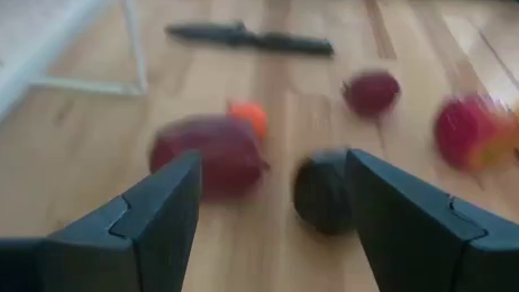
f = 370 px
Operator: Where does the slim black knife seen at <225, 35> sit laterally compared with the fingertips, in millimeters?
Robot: left 37 millimeters
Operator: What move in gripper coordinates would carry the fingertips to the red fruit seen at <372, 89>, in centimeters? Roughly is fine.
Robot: right 10 centimeters, then down 5 centimeters, then forward 22 centimeters
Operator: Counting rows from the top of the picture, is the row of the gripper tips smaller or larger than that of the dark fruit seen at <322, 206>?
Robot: smaller
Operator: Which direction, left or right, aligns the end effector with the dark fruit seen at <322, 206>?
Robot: right
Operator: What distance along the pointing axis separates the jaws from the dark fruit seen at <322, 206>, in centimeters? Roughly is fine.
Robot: ~10 centimeters
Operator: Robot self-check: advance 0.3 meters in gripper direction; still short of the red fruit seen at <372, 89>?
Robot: no
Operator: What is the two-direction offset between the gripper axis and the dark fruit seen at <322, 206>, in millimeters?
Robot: right 40 millimeters, then down 90 millimeters
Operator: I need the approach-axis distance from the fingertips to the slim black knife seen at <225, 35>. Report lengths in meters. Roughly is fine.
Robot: ~0.35 meters
